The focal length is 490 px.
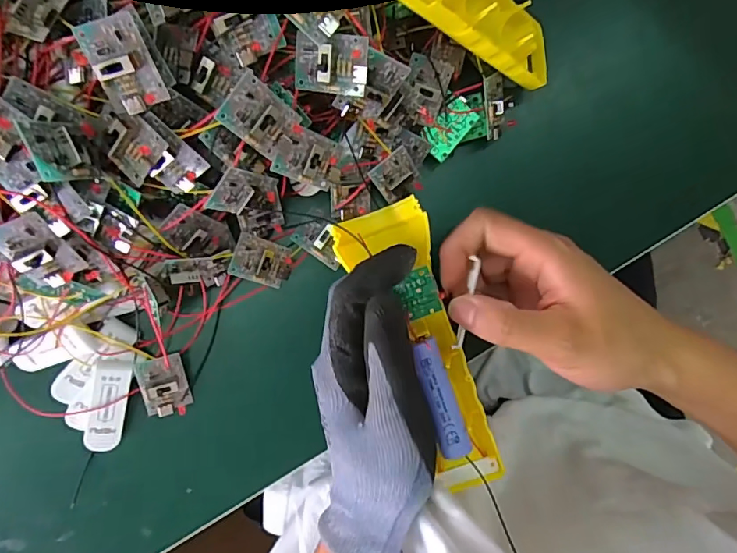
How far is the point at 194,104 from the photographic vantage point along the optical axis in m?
0.234

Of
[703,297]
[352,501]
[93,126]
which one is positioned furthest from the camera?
[703,297]

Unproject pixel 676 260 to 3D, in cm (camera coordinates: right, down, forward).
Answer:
(68.0, -3.5, 106.1)

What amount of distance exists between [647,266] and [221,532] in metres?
0.665

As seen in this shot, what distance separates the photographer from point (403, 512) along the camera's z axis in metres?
0.241

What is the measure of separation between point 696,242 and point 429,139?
3.414 feet

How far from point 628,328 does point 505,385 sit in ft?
0.653

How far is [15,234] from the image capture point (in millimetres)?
218

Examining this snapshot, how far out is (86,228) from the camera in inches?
9.12

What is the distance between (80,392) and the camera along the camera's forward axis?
295 millimetres

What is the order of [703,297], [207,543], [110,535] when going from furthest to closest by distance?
1. [703,297]
2. [207,543]
3. [110,535]

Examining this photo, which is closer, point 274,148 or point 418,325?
point 274,148

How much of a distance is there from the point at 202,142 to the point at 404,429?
0.164 m

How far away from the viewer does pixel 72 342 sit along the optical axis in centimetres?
28.0

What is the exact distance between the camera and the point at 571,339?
23.2 centimetres

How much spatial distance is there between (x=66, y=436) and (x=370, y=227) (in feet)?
0.737

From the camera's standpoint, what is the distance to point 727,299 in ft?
3.611

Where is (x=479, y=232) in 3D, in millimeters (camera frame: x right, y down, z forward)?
(59, -24, 257)

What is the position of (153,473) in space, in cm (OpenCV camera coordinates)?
(-13.6, 12.5, 31.1)

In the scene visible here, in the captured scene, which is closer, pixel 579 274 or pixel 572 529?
pixel 579 274

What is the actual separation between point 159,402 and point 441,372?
0.572ft

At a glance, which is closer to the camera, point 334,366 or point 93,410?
point 334,366

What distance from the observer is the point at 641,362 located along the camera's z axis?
0.237 metres
